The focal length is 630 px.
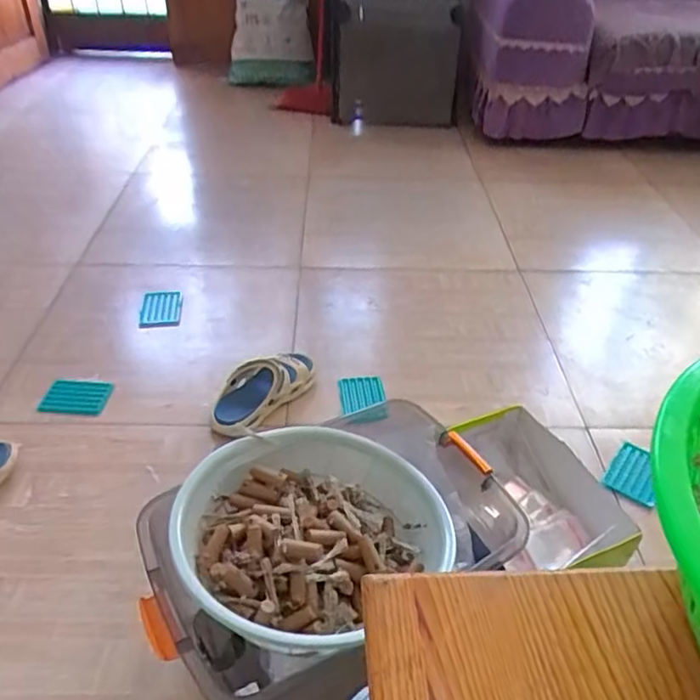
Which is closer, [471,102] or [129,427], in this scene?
[129,427]

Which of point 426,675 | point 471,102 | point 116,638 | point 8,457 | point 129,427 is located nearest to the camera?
point 426,675

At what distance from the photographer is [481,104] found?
82.63 inches

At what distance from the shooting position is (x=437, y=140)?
7.274 feet

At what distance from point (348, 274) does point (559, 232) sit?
64.4 cm

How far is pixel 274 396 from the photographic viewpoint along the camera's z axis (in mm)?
1231

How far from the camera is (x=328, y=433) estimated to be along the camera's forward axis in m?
0.879

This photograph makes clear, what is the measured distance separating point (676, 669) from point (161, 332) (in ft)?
4.264

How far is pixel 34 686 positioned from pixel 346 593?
0.460 meters

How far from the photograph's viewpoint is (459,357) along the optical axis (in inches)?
54.29

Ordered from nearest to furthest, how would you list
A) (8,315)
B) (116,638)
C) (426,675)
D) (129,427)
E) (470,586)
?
(426,675) < (470,586) < (116,638) < (129,427) < (8,315)

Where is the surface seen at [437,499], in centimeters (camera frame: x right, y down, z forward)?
(11.9, 20.3, 85.0)

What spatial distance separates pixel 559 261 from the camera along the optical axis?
173.0cm

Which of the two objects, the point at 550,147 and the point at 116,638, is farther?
the point at 550,147

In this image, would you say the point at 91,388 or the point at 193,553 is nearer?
the point at 193,553

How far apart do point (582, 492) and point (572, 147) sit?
144.5 cm

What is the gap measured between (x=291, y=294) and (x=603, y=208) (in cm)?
99.1

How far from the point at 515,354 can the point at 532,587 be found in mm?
1033

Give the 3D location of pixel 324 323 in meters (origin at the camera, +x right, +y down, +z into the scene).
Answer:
(-0.061, -0.063, 1.488)

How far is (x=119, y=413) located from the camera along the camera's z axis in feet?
4.091

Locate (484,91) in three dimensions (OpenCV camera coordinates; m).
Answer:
(0.452, -0.869, 2.111)

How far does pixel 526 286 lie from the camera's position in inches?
63.25

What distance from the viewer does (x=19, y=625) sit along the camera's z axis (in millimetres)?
906
